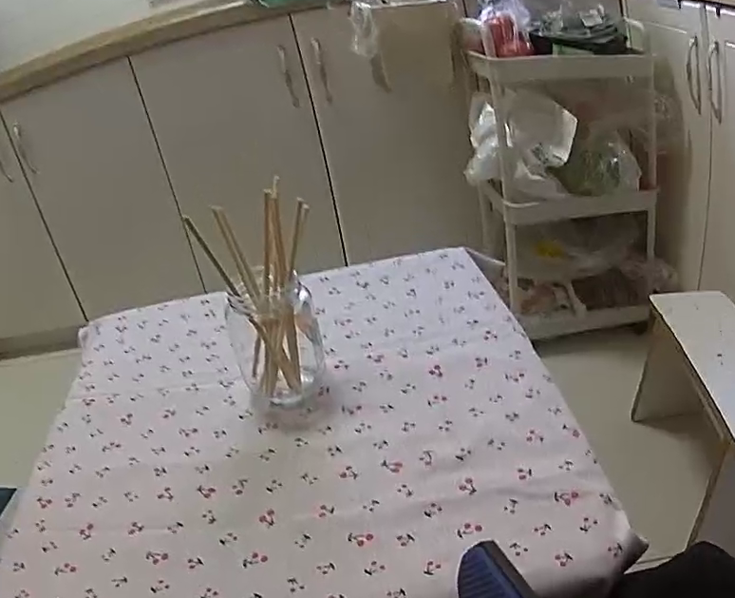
So how much further back is the surface at (223,87) than the surface at (392,323), then? (in m)
0.574 metres.
Which is at less depth: the surface at (494,591) or the surface at (338,314)?
The surface at (494,591).
Checking: how far is the surface at (496,516) from my camera right now? (in m)
0.403 metres.
camera to the surface at (114,169) distance pls
(in m)
1.301 metres.
What's the distance from my viewpoint to the surface at (541,221)? (in m)
1.126 metres.
The surface at (496,516) to the surface at (494,591), how far? (in m)
0.327 metres.
So how far is the surface at (223,87) from the surface at (541,221)? (in m)
0.728 metres.
